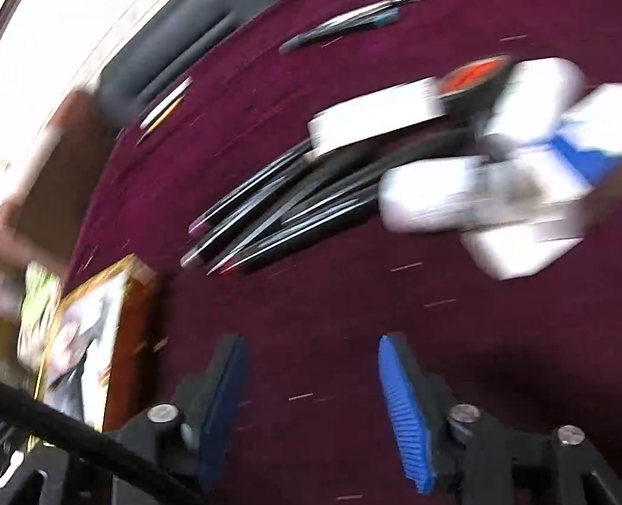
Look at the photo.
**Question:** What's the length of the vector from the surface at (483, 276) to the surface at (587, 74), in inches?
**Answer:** That's roughly 5.8 in.

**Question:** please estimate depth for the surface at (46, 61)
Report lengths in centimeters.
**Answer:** Roughly 137.2 cm from the viewpoint.

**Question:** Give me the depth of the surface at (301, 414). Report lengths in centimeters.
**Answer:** I'd estimate 18.7 cm.

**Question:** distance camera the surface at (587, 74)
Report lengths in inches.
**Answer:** Its depth is about 6.3 in.

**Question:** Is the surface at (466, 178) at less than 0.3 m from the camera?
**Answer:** yes

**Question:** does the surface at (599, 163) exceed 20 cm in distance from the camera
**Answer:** no

